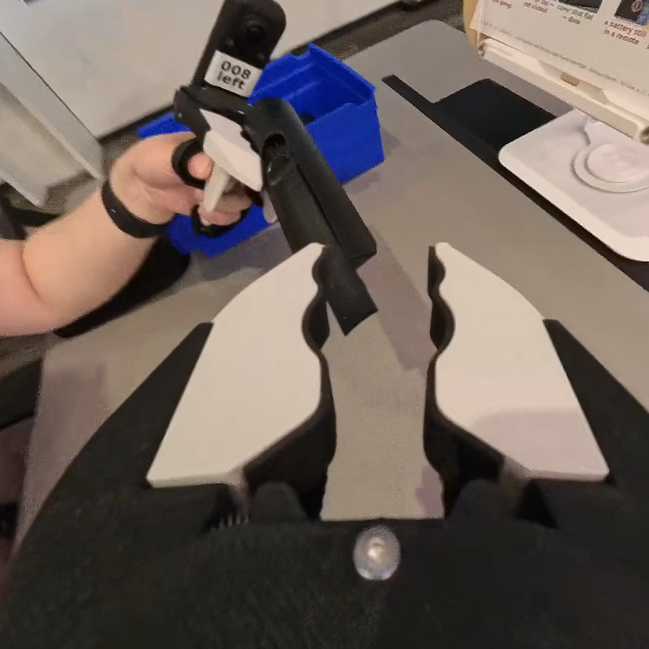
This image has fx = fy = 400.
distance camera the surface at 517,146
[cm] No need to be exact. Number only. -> 44
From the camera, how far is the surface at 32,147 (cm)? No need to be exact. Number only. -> 242
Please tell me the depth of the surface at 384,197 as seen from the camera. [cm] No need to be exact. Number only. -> 48
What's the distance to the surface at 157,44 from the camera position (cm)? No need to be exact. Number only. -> 239
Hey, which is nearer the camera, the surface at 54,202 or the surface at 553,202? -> surface at 553,202
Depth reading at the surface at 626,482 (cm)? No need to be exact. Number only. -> 6
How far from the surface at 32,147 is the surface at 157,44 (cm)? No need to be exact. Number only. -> 92
